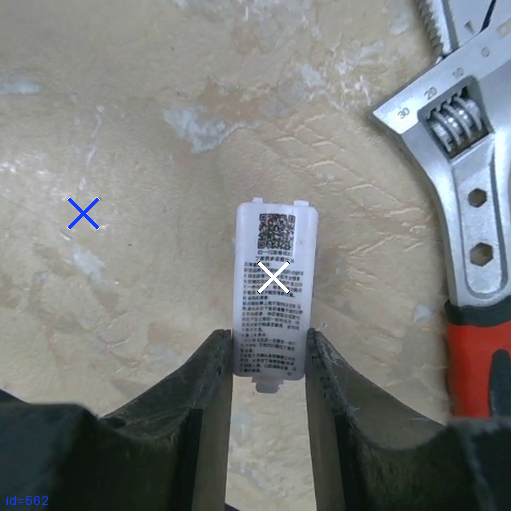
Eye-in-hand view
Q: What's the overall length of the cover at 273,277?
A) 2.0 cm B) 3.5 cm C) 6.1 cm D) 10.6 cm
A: C) 6.1 cm
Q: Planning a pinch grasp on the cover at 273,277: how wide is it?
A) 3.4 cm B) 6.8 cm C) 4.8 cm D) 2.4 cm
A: D) 2.4 cm
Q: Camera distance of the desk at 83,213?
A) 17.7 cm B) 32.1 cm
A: A) 17.7 cm
